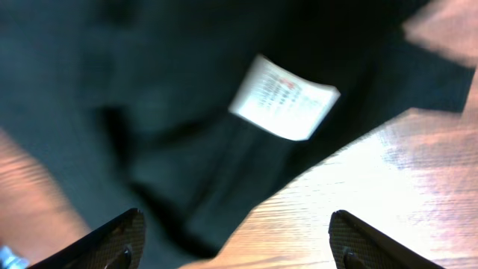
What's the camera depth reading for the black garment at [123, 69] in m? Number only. 0.173
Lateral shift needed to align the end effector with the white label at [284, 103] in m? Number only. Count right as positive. 0.030
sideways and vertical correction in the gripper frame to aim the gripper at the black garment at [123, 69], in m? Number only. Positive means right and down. [-0.082, -0.041]
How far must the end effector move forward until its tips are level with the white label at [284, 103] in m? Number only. 0.075
